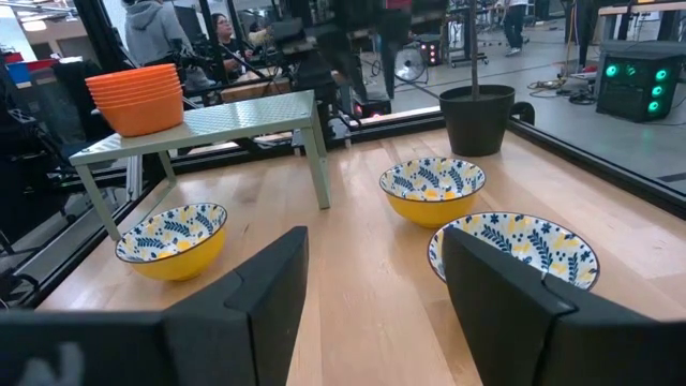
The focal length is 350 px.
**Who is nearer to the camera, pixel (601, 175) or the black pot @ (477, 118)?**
pixel (601, 175)

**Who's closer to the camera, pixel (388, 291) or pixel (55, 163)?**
pixel (388, 291)

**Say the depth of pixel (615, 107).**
2.810 m

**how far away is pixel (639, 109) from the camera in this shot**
2.655 m

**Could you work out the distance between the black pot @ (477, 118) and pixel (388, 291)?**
0.384 m

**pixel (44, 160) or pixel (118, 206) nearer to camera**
pixel (118, 206)

